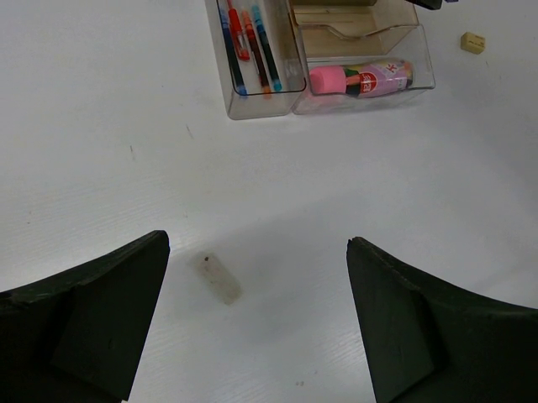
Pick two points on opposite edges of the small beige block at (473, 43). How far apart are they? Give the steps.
Real size ≈ 3.8 cm
Edges: (460, 39), (484, 47)
Size in the image = √((484 - 460)² + (47 - 39)²) = 25 px
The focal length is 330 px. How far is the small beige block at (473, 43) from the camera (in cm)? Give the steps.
Distance = focal length × real size / size in the image = 330 × 3.8 / 25 = 50.2 cm
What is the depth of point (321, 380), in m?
0.351
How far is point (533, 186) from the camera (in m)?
0.473
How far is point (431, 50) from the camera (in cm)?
47.4
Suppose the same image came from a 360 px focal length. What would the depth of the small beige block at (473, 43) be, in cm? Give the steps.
Distance = focal length × real size / size in the image = 360 × 3.8 / 25 = 54.7 cm
